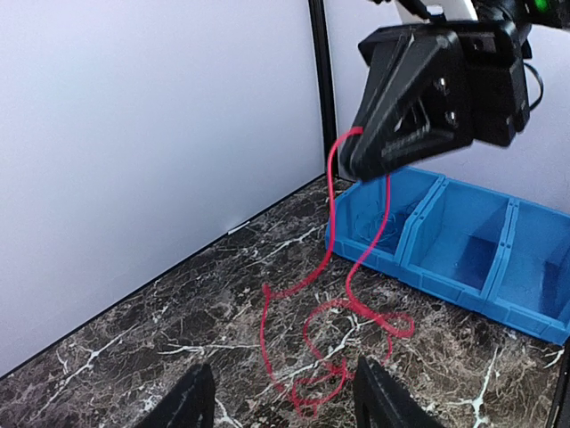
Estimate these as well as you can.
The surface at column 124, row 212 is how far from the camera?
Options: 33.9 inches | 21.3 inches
21.3 inches
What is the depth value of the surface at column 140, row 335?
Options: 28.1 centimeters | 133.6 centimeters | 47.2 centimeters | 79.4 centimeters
47.2 centimeters
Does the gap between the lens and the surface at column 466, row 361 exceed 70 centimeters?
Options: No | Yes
No
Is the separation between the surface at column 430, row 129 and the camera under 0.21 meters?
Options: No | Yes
Yes
